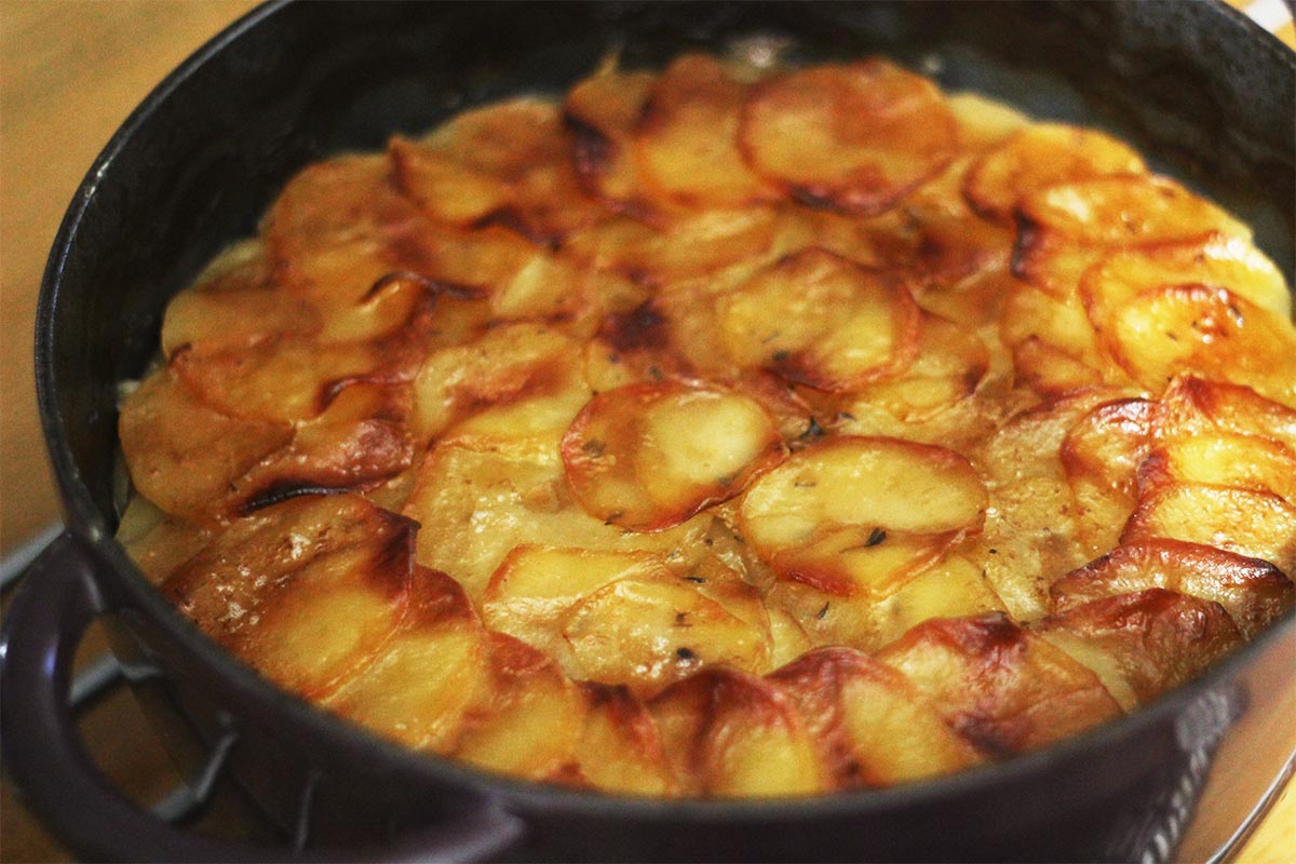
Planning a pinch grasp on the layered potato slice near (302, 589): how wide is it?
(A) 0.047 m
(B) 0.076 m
(A) 0.047 m
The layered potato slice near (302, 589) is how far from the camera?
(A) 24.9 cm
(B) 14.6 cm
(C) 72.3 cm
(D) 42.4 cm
(D) 42.4 cm
